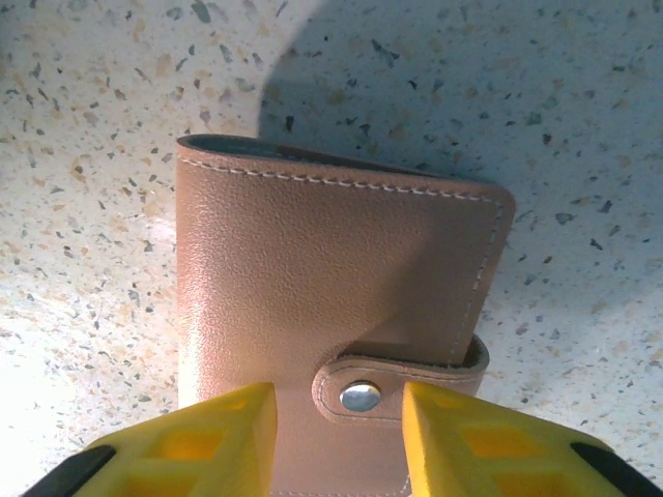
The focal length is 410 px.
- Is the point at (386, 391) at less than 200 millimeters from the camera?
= yes
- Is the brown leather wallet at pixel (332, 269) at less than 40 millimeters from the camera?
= no
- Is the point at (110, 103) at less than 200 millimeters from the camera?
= yes
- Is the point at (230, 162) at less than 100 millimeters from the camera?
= yes
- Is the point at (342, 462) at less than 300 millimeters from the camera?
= yes
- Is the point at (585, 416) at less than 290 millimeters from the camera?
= yes
